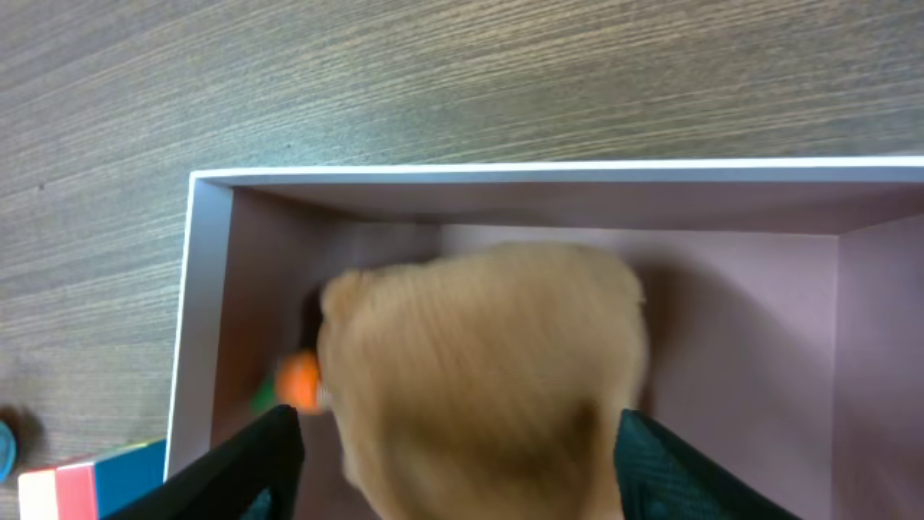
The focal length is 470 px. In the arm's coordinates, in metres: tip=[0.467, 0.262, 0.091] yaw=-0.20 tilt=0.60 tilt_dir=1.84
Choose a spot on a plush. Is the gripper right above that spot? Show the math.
Plush: at (482, 348)
Where the gripper would land: (483, 407)
Gap right in the image ≈ 0.000 m
Gap up in the image ≈ 0.014 m
Image right, in the arm's axes = (cos(yaw), sin(yaw)) = (cos(-0.20), sin(-0.20)) = (0.980, -0.199)
Image up, in the arm's axes = (-sin(yaw), cos(yaw)) = (0.199, 0.980)
Move = gap right × image right + gap up × image up = 0.000 × (0.980, -0.199) + 0.014 × (0.199, 0.980) = (0.003, 0.014) m
Target = tip + move = (0.467, 0.262) + (0.003, 0.014) = (0.470, 0.276) m
Length of the move = √(0.003² + 0.014²) = 0.014 m
Lined up (within 0.02 m)? 0.014 < 0.02, so yes
